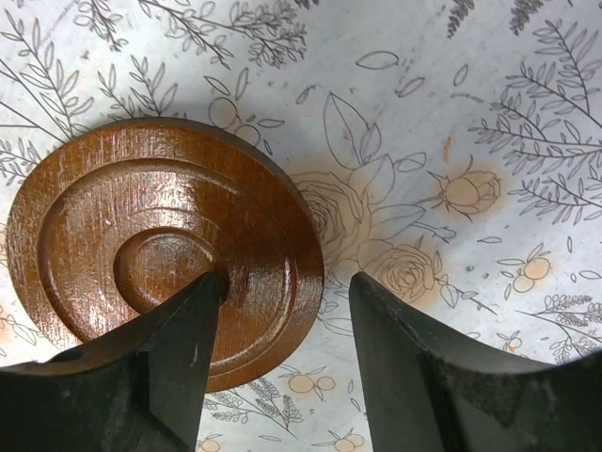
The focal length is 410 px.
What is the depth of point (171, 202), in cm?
13.3
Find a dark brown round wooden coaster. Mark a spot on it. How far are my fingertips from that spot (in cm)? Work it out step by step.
Where the fingertips would meet: at (283, 280), depth ≈ 14.9 cm
Dark brown round wooden coaster: at (156, 204), depth ≈ 13.3 cm
Forward = object depth - fingertip depth = 13.3 - 14.9 = -1.6 cm
Right of the fingertips ≈ -4.2 cm
Down from the fingertips ≈ -2.7 cm
Distance = sqrt(forward^2 + right^2 + down^2) = sqrt((-1.6)^2 + (-4.2)^2 + (-2.7)^2) = 5.2 cm
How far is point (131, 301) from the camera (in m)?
0.150
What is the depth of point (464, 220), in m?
0.145
